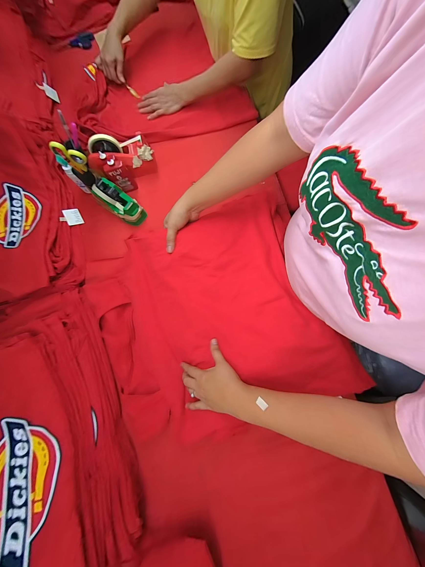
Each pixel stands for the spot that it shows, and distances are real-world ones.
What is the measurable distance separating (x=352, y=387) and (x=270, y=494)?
32.0 centimetres

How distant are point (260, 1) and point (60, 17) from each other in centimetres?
85.1

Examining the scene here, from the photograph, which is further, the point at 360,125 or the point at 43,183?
the point at 43,183

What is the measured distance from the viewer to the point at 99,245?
0.604 metres

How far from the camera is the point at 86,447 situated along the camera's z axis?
1.362 feet

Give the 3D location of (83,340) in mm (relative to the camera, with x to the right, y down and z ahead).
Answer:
(-326, 144, 492)

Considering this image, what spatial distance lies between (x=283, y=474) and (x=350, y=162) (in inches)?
25.23

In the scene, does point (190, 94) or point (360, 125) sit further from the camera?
point (190, 94)

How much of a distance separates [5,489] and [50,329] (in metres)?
0.290

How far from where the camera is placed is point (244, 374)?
0.412m

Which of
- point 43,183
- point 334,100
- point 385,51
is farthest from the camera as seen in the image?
point 43,183

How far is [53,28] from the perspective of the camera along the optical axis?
0.749 m

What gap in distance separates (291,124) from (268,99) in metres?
0.662

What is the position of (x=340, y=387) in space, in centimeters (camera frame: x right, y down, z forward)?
(27.6, 22.3, 41.9)

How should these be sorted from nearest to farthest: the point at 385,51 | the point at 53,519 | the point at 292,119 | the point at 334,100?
the point at 385,51 < the point at 334,100 < the point at 292,119 < the point at 53,519

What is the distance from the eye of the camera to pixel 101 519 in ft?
1.221

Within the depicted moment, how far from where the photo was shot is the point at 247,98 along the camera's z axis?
0.657m

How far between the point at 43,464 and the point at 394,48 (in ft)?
2.460

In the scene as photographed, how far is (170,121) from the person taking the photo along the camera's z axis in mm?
671

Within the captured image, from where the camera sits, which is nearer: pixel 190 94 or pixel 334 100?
pixel 334 100

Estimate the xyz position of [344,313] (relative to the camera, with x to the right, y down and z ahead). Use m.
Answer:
(0.172, 0.040, 0.254)

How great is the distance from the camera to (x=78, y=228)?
613mm

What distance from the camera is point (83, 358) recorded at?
0.480 metres
